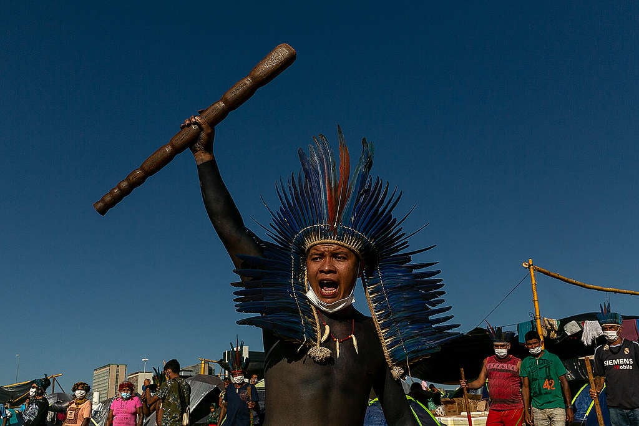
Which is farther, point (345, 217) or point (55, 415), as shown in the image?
point (55, 415)

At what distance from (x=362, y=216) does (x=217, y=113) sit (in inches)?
33.7

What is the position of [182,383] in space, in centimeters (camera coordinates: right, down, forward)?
(-230, 286, 973)

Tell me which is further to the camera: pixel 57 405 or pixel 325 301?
pixel 57 405

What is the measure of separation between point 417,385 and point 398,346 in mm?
11673

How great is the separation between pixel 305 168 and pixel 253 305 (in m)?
0.76

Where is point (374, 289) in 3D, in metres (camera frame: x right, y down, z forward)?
(0.27, 0.38, 2.88)

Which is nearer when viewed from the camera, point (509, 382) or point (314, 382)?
point (314, 382)

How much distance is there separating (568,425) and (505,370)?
1174 mm

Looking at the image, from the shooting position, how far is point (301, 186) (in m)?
2.85

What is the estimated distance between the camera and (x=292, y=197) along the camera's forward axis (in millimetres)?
2861

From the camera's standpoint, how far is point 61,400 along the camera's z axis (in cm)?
2362

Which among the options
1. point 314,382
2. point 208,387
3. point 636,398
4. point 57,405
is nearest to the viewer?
point 314,382

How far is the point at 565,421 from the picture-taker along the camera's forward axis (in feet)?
25.3

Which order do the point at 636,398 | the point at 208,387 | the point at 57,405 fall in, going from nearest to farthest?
the point at 636,398 → the point at 57,405 → the point at 208,387

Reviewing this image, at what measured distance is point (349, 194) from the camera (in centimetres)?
280

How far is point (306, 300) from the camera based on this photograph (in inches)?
104

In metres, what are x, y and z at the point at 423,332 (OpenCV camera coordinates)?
(0.50, 0.57, 2.78)

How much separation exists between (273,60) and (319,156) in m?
0.52

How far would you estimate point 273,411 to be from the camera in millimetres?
2453

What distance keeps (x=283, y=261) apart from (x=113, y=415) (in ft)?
30.1

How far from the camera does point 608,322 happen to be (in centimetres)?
798

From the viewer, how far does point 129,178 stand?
9.93ft
